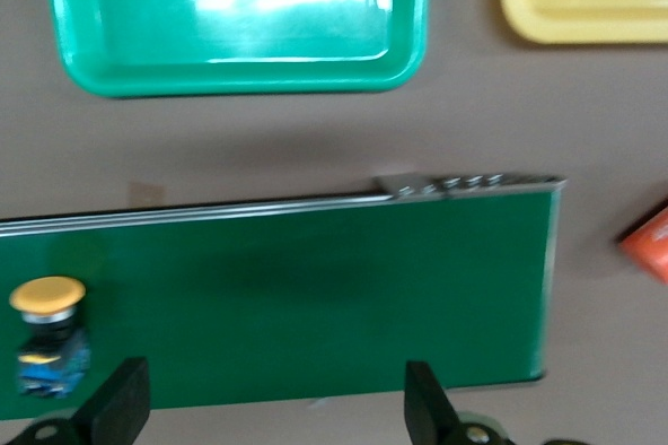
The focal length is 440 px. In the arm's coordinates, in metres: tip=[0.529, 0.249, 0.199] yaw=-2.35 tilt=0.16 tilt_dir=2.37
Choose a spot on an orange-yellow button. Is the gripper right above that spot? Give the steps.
Orange-yellow button: at (52, 295)
Where the gripper would land: (291, 247)
Gap right in the picture ≈ -0.159 m
Gap up in the picture ≈ -0.026 m
Picture right, in the arm's axes = (cos(yaw), sin(yaw)) = (cos(-2.35), sin(-2.35)) = (-0.703, -0.711)
Picture up, in the arm's axes = (-sin(yaw), cos(yaw)) = (0.711, -0.703)
Move = gap right × picture right + gap up × picture up = -0.159 × (-0.703, -0.711) + (-0.026) × (0.711, -0.703) = (0.093, 0.131) m
Target = tip + move = (0.529, 0.249) + (0.093, 0.131) = (0.622, 0.380) m
Length of the move = √(0.093² + 0.131²) = 0.161 m
Lined up (within 0.02 m)? 0.161 ≥ 0.02, so no
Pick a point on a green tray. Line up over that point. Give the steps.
Green tray: at (163, 16)
Where the gripper would land: (291, 247)
Gap right in the picture ≈ -0.092 m
Gap up in the picture ≈ 0.155 m
Picture right, in the arm's axes = (cos(yaw), sin(yaw)) = (cos(-2.35), sin(-2.35)) = (-0.703, -0.711)
Picture up, in the arm's axes = (-sin(yaw), cos(yaw)) = (0.711, -0.703)
Move = gap right × picture right + gap up × picture up = -0.092 × (-0.703, -0.711) + 0.155 × (0.711, -0.703) = (0.175, -0.044) m
Target = tip + move = (0.529, 0.249) + (0.175, -0.044) = (0.704, 0.205) m
Length of the move = √(0.175² + (-0.044)²) = 0.180 m
Lined up before moving (within 0.02 m)? 0.180 ≥ 0.02, so no
